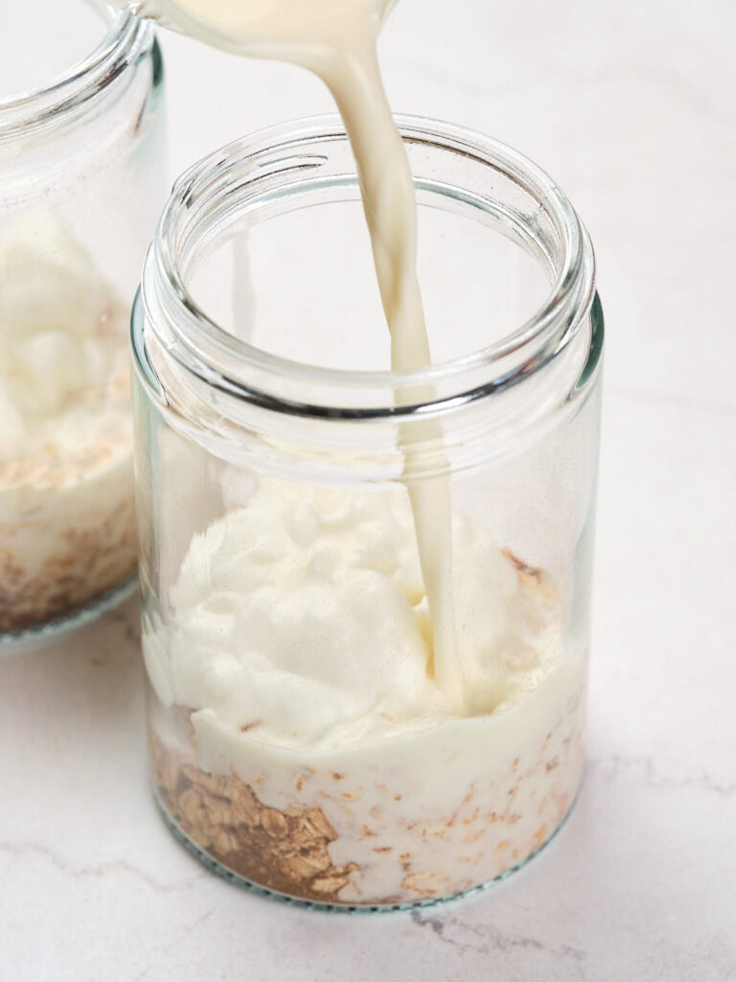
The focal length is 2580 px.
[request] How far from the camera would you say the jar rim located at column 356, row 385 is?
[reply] That's 17.3 inches.
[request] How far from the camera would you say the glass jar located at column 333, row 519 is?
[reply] That's 19.3 inches.
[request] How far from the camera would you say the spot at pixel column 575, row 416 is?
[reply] That's 18.5 inches.
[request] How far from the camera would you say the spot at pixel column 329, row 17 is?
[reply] That's 17.8 inches.
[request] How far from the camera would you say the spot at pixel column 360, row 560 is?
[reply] That's 19.1 inches.
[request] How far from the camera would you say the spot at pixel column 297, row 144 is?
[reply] That's 19.5 inches.
